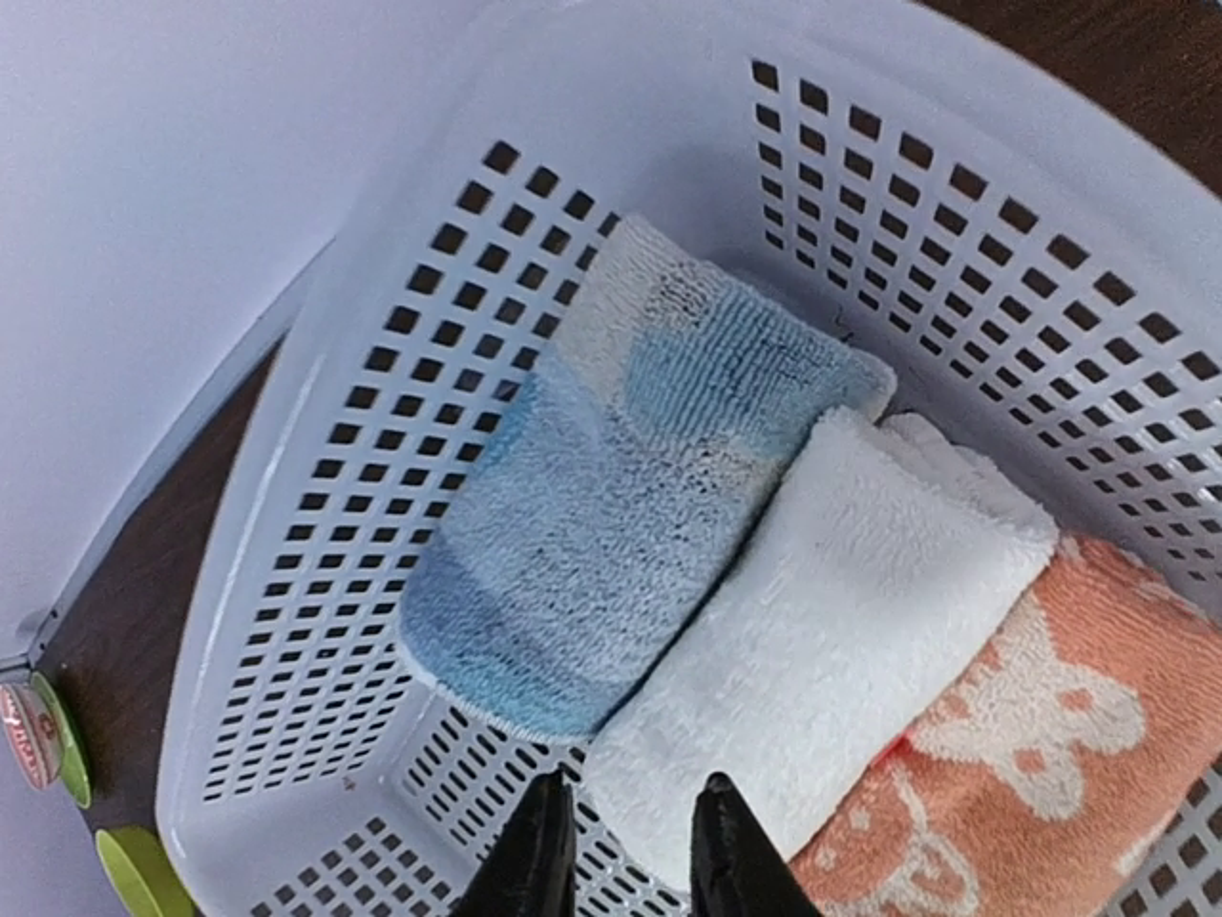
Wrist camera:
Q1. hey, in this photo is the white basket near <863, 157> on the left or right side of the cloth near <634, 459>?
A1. right

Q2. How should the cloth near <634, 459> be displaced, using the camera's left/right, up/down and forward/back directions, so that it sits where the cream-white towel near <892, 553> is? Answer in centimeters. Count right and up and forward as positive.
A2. (4.8, -1.8, -1.7)

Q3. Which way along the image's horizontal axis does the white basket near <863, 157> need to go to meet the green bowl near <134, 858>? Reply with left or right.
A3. left

